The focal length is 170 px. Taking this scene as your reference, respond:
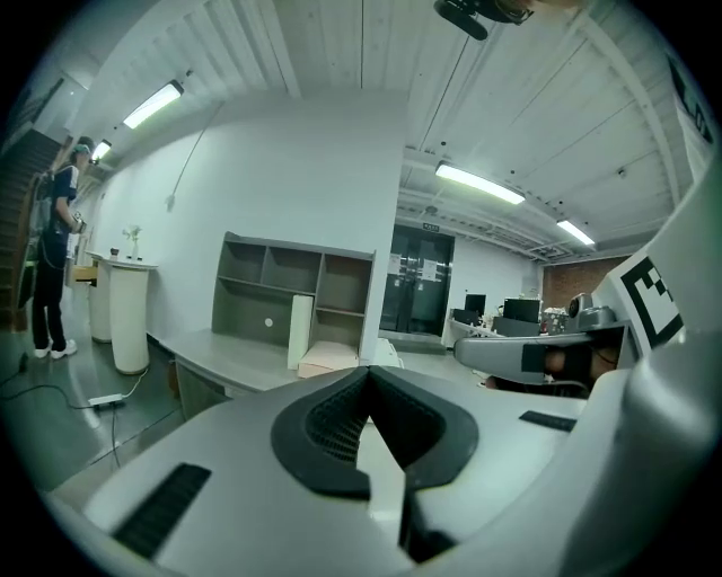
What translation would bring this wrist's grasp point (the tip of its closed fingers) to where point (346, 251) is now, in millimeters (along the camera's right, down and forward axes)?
(-96, -238, 768)

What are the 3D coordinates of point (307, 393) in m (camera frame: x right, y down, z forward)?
(-0.027, 0.052, 0.072)

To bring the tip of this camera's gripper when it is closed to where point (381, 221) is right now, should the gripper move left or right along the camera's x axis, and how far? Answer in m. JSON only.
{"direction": "right", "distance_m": 0.099}

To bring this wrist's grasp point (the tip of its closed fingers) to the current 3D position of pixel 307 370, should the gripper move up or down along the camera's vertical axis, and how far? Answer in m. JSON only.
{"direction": "down", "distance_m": 0.279}

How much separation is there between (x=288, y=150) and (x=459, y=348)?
1.405 m

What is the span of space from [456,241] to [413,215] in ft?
4.413

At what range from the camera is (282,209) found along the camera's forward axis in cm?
92.7

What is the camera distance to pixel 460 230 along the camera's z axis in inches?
133.89

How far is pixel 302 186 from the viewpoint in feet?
3.054

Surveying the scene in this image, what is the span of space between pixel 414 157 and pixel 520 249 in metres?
4.019

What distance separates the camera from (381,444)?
3.456 feet

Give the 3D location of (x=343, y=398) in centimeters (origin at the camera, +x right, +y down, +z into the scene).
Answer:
(-1.0, 5.8, 7.9)

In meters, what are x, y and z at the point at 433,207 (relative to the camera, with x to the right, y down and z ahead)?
(1.084, -1.228, 2.395)

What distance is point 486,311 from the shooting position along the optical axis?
3.696 meters

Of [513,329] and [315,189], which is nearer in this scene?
[315,189]

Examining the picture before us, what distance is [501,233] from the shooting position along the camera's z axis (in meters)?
3.316

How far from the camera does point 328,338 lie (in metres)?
0.941

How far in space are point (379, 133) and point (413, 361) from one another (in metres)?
3.099

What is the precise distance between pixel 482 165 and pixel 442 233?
212.6cm

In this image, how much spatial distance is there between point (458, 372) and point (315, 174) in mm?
3205

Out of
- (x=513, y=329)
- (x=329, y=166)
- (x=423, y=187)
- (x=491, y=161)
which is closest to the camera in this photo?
(x=329, y=166)

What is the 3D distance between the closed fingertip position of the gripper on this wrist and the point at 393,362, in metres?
1.392

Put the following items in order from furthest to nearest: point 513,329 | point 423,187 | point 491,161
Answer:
point 423,187, point 513,329, point 491,161

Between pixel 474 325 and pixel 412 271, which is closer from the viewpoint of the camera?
pixel 474 325

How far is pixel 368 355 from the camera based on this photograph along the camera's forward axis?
943mm

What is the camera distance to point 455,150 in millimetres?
1551

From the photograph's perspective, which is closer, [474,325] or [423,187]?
[423,187]
